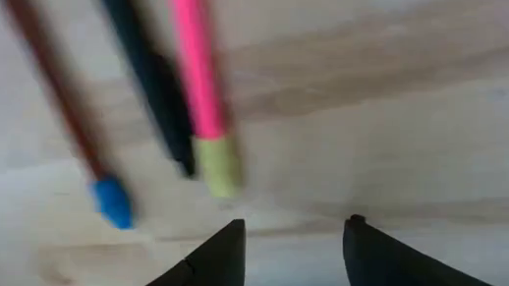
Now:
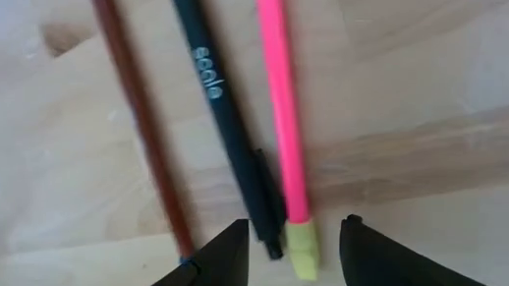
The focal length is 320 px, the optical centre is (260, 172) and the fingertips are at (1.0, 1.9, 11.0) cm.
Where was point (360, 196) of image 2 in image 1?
[276, 107]
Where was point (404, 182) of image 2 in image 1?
[323, 90]
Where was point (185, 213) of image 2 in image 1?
[90, 135]
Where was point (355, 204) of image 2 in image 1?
[271, 116]
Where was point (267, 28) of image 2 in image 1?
out of view
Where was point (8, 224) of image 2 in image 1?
out of view
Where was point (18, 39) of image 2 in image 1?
out of view
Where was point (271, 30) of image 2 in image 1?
out of view
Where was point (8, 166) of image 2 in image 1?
out of view
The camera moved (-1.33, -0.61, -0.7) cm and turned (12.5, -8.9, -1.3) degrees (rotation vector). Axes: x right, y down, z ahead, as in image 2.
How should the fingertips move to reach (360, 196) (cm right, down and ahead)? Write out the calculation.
Match in image 1: (276, 107)
Lens distortion: small
With the camera's turn undone = (276, 107) rotated by (-12.5, 8.9, 1.3) degrees = (327, 178)
Parallax in x = 327 - 360 = -33 px
Pixels from centre = 327 - 260 = 67 px
Depth = (focal length × move right - pixels from centre × move ahead) / parallax = (320 × (-1.33) - 67 × (-0.7)) / (-33) = (-425.6 - (-46.9)) / (-33) = -378.7 / (-33) = 11.5 cm
Right of the camera = (x - centre x) × depth / focal length = (360 - 260) × 11.5 / 320 = 3.6 cm
Down from the camera = (y - centre y) × depth / focal length = (196 - 172) × 11.5 / 320 = 0.9 cm
From the fingertips = (right, down, depth) - fingertips = (3.6, 0.9, 11.5) - (1.0, 1.9, 11.0) = (2.6, -1.0, 0.5) cm
Between the fingers? maybe
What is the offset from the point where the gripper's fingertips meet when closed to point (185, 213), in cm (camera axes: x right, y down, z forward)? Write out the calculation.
Match in image 1: (90, 135)
Lens distortion: small
With the camera's turn undone = (90, 135) rotated by (-12.5, 8.9, 1.3) degrees = (150, 202)
Parallax in x = 150 - 185 = -35 px
Pixels from centre = 150 - 260 = -110 px
Depth = (focal length × move right - pixels from centre × move ahead) / parallax = (320 × (-1.33) - (-110) × (-0.7)) / (-35) = (-425.6 - 77) / (-35) = -502.6 / (-35) = 14.4 cm
Right of the camera = (x - centre x) × depth / focal length = (185 - 260) × 14.4 / 320 = -3.4 cm
Down from the camera = (y - centre y) × depth / focal length = (213 - 172) × 14.4 / 320 = 1.8 cm
From the fingertips = (right, down, depth) - fingertips = (-3.4, 1.8, 14.4) - (1.0, 1.9, 11.0) = (-4.4, -0.1, 3.4) cm
Between the fingers? no
